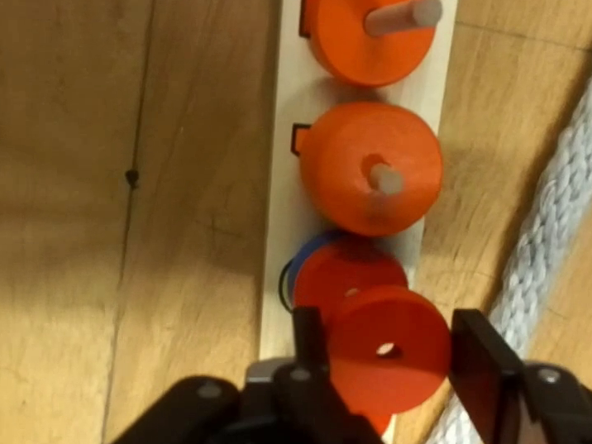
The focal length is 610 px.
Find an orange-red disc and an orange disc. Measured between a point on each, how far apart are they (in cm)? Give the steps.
Orange-red disc: at (385, 328), depth ≈ 16.0 cm
Orange disc: at (366, 136), depth ≈ 17.2 cm
Offset across the image ≈ 5.3 cm
Depth offset = 17.2 - 16.0 = 1.2 cm
Straight-line distance = sqrt(offset across the image^2 + depth offset^2) = sqrt(5.3^2 + 1.2^2) = 5.4 cm
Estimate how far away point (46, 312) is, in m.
0.213
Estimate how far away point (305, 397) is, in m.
0.117
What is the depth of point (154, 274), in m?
0.212
